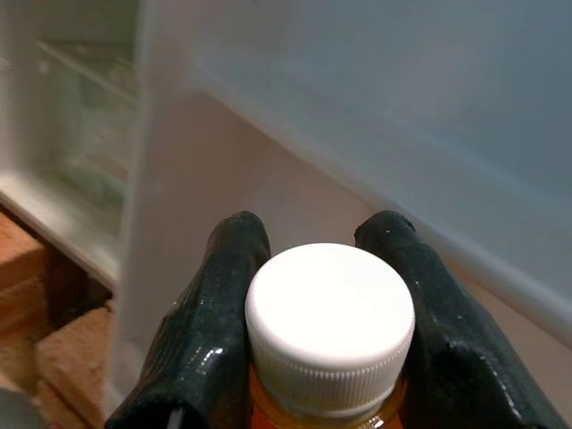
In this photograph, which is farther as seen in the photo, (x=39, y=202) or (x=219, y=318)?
(x=39, y=202)

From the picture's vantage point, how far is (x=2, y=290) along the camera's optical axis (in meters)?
0.553

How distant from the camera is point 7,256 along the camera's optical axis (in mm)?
536

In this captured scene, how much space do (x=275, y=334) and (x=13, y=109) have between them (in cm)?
66.8

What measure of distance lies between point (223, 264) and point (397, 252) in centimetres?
3.5

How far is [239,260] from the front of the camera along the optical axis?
0.071m

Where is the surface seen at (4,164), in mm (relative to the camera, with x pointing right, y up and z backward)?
(-456, 74, -583)

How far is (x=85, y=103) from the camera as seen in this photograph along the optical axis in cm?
56.0

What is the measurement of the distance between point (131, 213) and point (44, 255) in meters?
0.480

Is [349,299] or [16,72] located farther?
[16,72]

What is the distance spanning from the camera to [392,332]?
56mm

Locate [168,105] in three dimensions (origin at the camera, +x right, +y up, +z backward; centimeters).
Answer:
(-5.6, 5.0, -17.2)

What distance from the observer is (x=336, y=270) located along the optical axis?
0.214 ft

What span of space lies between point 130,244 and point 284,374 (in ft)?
0.634

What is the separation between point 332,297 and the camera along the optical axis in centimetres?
6.1

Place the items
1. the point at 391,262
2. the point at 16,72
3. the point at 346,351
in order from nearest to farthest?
the point at 346,351
the point at 391,262
the point at 16,72

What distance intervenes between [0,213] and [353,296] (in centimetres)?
70.7

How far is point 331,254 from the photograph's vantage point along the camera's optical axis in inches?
2.70

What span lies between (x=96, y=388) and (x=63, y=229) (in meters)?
0.246

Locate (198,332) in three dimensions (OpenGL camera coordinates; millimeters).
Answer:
(-14, -19, -57)

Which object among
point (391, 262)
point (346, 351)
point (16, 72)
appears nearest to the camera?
point (346, 351)

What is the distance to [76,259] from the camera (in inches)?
20.99

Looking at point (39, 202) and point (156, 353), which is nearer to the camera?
point (156, 353)
